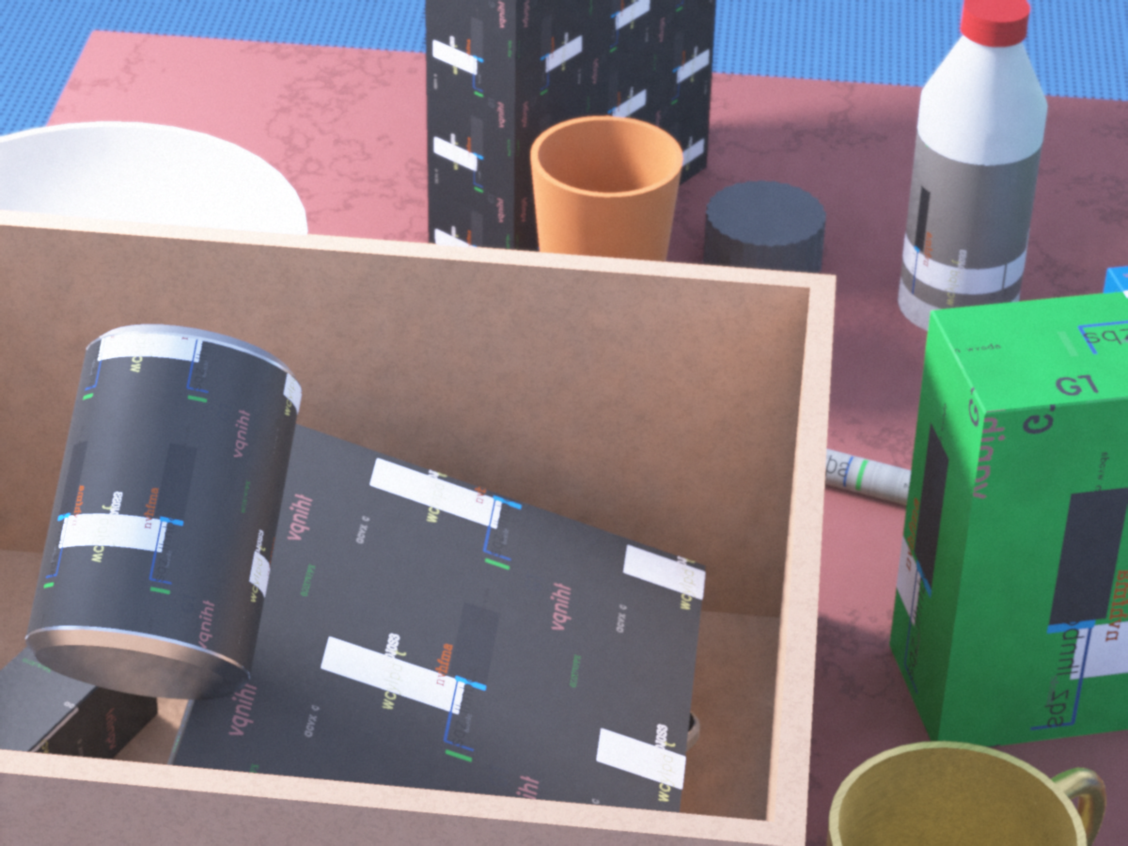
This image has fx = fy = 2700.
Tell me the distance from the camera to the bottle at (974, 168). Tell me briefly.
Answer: Depth: 123.4 centimetres.
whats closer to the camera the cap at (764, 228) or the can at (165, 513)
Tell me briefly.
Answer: It's the can.
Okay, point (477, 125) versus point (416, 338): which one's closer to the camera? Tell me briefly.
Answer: Point (416, 338) is closest.
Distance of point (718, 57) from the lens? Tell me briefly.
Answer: I'd say 271.4 centimetres.
